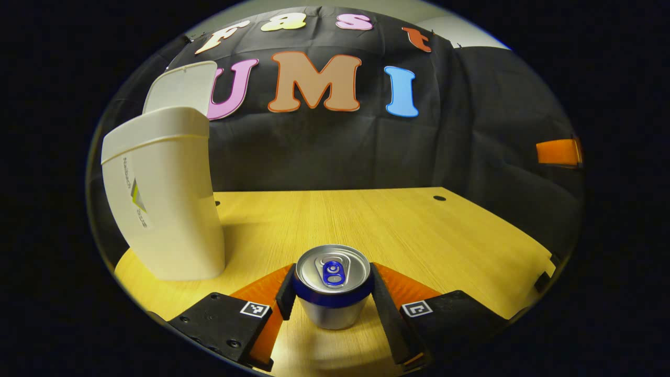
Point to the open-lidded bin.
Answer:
(162,199)

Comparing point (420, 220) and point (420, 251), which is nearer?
point (420, 251)

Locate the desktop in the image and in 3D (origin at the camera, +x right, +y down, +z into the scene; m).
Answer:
(419, 230), at (0.204, 0.110, 0.356)

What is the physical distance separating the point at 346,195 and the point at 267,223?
297 millimetres

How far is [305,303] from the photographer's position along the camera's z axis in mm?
99

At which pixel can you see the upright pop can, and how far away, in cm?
(332, 285), 9.7 cm

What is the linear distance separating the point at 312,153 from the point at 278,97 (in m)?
0.27

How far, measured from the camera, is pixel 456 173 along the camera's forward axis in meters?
0.58

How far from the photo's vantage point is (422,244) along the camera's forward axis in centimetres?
29.7

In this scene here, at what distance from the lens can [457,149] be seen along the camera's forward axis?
54.7 centimetres

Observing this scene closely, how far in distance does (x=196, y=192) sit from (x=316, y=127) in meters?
0.47

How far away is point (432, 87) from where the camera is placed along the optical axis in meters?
0.49

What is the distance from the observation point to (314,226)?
39.0 cm

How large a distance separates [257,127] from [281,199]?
1.002 ft

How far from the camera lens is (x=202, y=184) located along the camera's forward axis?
18.9cm

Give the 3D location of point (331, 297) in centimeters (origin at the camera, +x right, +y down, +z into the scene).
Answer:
(-0.3, 8.4, 9.2)

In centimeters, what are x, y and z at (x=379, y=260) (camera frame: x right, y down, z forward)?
(8.0, 14.2, 26.4)

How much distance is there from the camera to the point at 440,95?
19.42 inches

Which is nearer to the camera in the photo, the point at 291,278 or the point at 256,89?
the point at 291,278

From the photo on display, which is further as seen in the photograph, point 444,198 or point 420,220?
point 444,198
